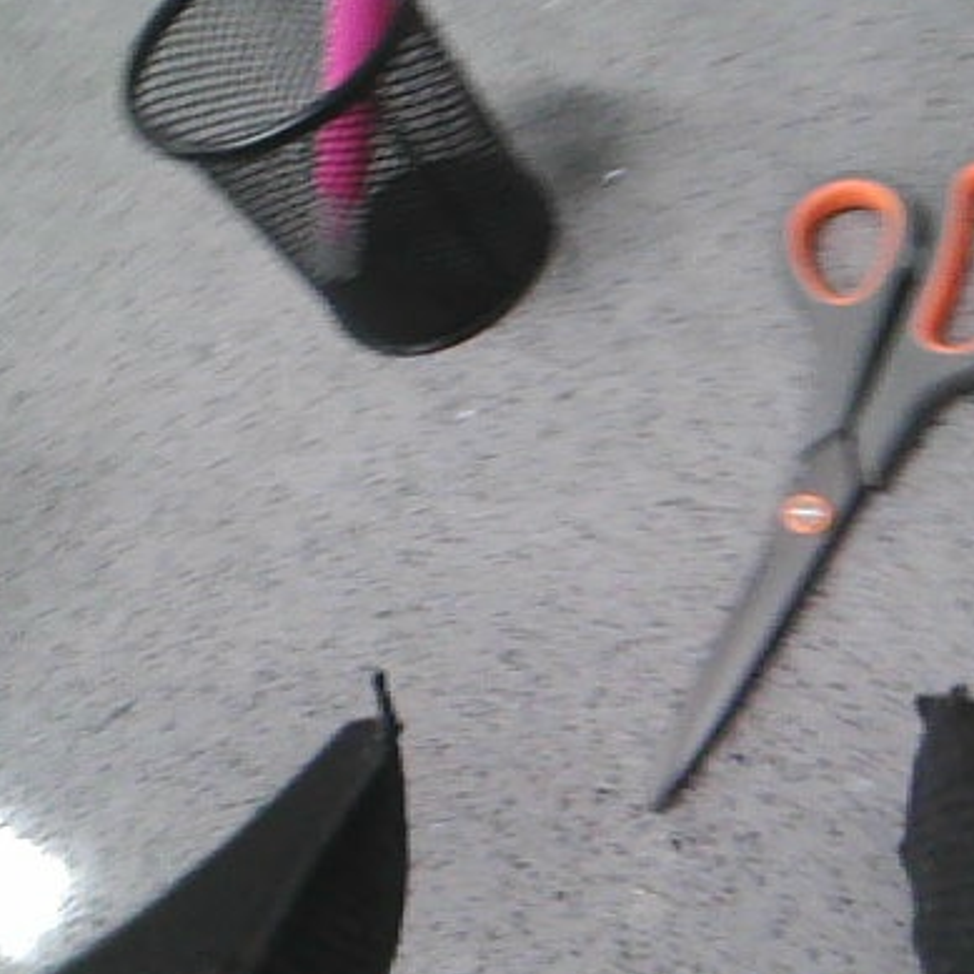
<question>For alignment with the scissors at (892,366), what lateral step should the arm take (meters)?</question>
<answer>0.061 m to the right.</answer>
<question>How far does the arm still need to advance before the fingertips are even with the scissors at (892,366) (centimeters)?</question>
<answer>20.5 cm forward.</answer>
